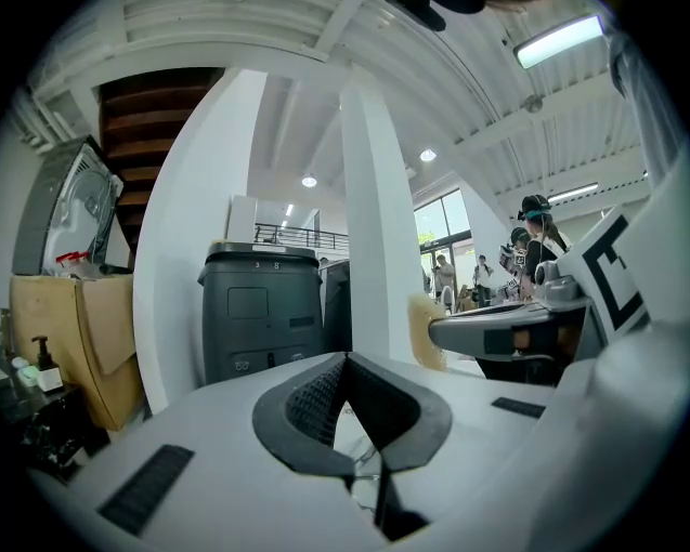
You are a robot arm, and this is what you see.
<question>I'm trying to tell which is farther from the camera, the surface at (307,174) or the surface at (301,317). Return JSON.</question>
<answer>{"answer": "surface at (307,174)"}</answer>
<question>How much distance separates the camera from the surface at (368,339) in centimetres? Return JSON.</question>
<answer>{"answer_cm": 64}</answer>
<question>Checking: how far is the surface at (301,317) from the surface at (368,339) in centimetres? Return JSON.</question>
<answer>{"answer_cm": 32}</answer>
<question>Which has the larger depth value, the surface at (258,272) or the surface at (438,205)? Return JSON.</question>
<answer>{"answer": "surface at (438,205)"}</answer>
